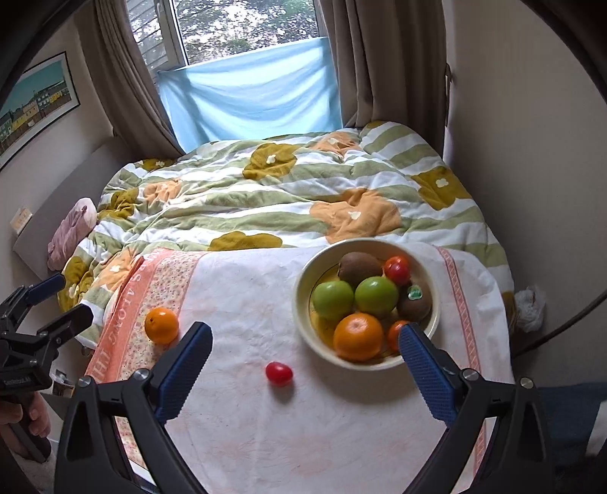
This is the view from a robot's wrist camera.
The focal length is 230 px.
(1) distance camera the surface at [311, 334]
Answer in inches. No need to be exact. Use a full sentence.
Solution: In this image, the depth of the surface at [311, 334] is roughly 11 inches.
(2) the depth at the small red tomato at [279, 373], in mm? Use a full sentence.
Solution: From the viewpoint of this photo, the small red tomato at [279, 373] is 252 millimetres away.
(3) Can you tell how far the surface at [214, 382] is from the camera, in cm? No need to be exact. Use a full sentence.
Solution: The z-distance from the camera to the surface at [214, 382] is 27 centimetres.
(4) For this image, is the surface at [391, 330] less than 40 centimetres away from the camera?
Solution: Yes
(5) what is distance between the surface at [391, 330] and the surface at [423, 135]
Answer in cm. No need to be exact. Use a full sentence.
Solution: The direct distance between the surface at [391, 330] and the surface at [423, 135] works out to 128 centimetres.
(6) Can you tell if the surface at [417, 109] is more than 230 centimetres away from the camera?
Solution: No
